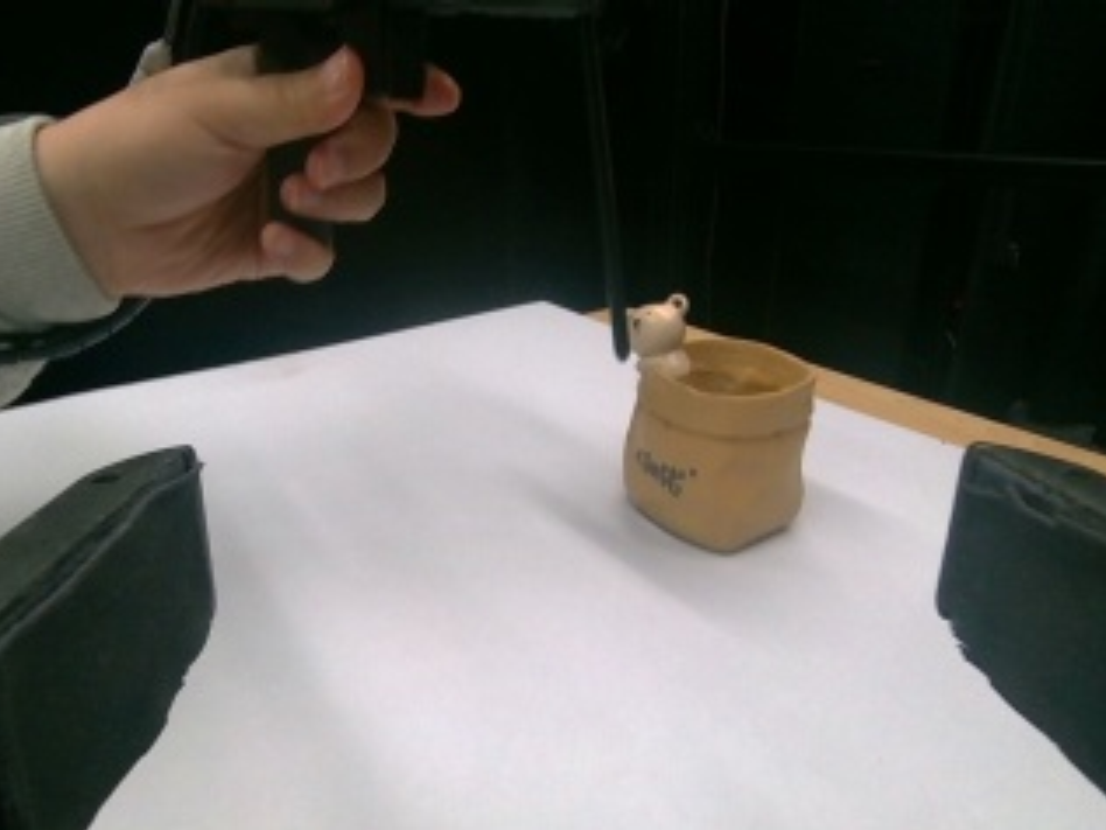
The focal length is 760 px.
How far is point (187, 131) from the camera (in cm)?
26.0
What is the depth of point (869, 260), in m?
1.470
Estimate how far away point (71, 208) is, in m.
0.274
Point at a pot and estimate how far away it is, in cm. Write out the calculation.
Position in the image: (715, 443)
Edge pixels: (632, 421), (810, 426)
Size in pixels = sqrt((810 - 632)^2 + (426 - 421)^2) = 178 px
True size ≈ 7.7 cm
Distance from the camera = focal length * true size / size in pixels = 760 * 7.7 / 178 = 32.9 cm
